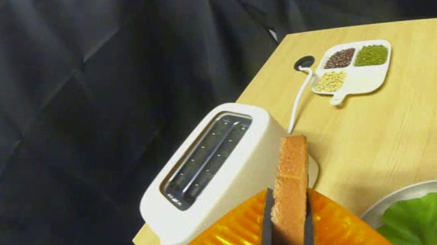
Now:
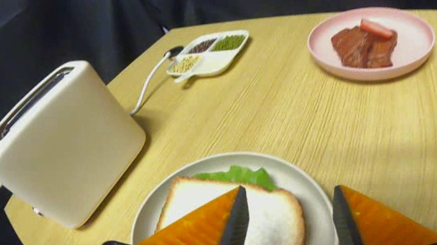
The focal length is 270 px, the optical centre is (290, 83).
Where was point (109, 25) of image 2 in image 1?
[214, 34]
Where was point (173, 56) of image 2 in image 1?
[310, 70]
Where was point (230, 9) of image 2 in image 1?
[344, 8]
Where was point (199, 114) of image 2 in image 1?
[369, 137]
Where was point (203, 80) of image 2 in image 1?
[357, 98]
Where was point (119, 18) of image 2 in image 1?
[223, 26]
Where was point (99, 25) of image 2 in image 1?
[203, 36]
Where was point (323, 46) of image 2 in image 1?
out of view
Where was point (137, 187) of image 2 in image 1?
hidden
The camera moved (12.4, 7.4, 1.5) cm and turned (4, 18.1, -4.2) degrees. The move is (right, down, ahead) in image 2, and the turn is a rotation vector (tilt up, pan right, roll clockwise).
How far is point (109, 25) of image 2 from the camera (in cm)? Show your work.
In image 1: (214, 34)
Lens distortion: too large to triangulate
Depth by eye ~ 87.4 cm
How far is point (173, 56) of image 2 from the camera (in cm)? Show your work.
In image 1: (310, 70)
Lens distortion: too large to triangulate
Depth by eye ~ 58.4 cm
